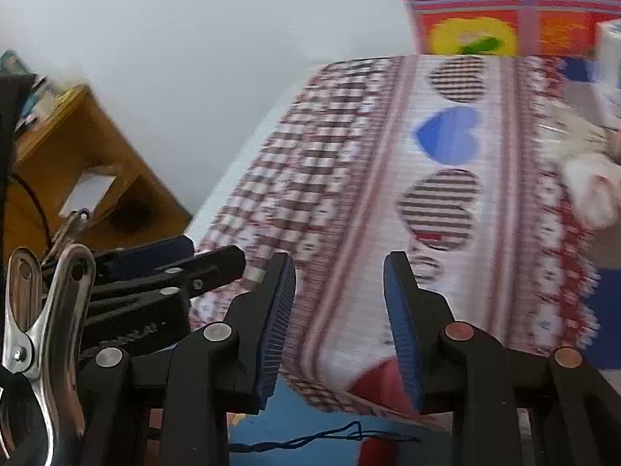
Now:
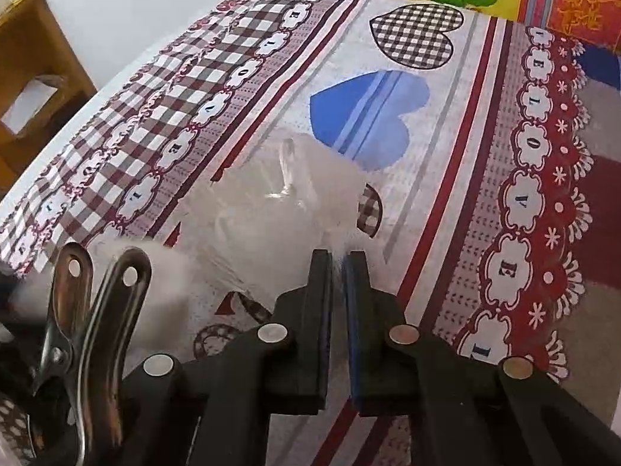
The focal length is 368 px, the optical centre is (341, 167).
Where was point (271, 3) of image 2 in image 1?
[352, 75]
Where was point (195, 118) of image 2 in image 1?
[340, 159]
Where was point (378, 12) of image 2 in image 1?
[428, 70]
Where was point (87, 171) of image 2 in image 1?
[266, 209]
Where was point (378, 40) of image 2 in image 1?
[436, 89]
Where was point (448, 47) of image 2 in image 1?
[480, 84]
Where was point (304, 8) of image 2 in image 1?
[379, 76]
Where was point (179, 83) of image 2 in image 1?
[313, 140]
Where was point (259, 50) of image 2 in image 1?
[362, 110]
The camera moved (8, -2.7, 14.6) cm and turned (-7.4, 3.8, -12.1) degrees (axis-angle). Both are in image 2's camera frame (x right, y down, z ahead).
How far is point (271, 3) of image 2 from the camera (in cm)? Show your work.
Same point in image 1: (352, 75)
Lens distortion: too large to triangulate
Depth by eye ≈ 31.2 cm
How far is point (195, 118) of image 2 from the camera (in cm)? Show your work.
Same point in image 1: (340, 159)
Lens distortion: too large to triangulate
Depth by eye ≈ 23.4 cm
